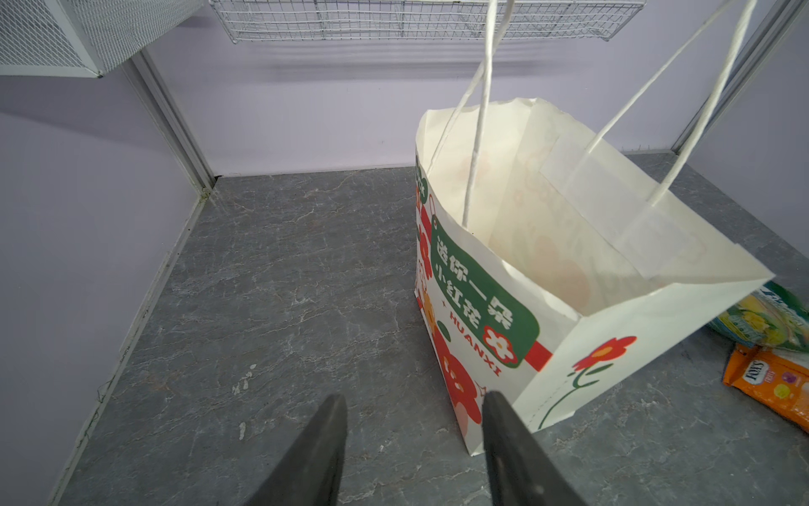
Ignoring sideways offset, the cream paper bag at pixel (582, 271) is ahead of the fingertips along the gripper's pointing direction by 15.1 cm.
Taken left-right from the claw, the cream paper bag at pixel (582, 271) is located 15.4 cm right.
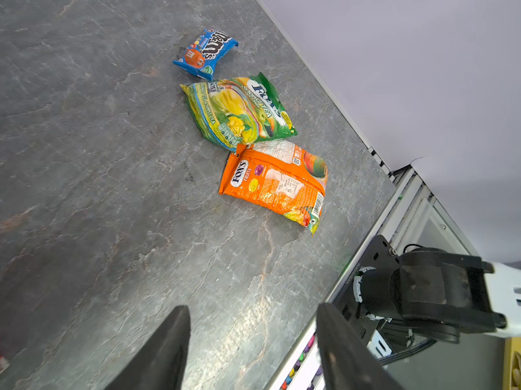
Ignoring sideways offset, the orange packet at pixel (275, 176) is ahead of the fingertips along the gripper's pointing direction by 22.8 cm.
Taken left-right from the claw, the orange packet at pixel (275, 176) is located 4.0 cm right.
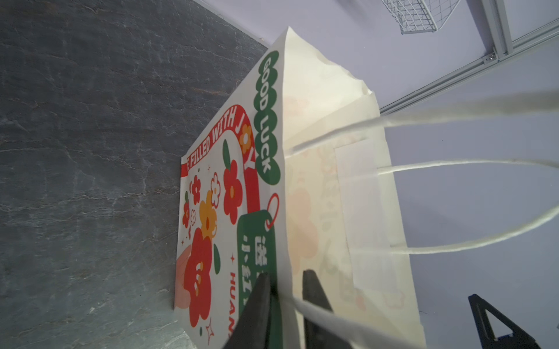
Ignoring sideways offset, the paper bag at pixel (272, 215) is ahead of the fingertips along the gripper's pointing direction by 2.0 cm.
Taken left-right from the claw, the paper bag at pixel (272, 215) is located 0.4 cm left.
